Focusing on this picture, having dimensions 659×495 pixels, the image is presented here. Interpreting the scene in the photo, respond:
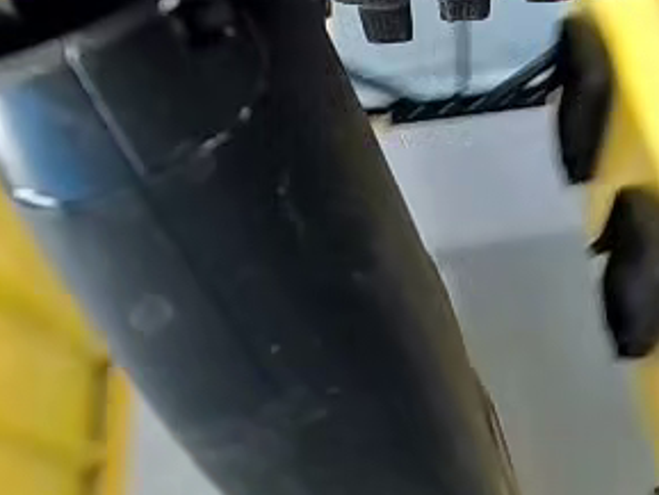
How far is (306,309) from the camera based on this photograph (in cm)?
6.8

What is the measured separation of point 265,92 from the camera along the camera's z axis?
61mm

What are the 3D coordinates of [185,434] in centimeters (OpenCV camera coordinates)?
(-1.5, 1.9, 7.5)

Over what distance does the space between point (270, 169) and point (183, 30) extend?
0.044ft

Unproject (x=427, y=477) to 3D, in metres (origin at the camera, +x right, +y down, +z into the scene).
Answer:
(0.012, 0.028, 0.085)

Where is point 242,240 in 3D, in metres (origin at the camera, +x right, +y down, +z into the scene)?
(-0.007, -0.001, 0.061)

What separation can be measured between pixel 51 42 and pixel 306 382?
3.9 centimetres

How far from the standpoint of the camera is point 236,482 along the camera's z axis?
0.080 meters

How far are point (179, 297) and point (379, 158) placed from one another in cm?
2.7

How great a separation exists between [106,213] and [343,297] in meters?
0.024

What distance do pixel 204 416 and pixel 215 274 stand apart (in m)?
0.018

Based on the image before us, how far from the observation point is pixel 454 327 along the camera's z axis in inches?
3.41

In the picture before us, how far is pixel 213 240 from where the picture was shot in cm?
6.0

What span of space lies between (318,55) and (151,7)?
0.71 inches

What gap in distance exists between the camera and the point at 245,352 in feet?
0.220

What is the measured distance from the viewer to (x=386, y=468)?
81mm

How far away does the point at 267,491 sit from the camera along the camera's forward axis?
0.263 ft

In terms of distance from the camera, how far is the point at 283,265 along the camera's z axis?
6.5 cm
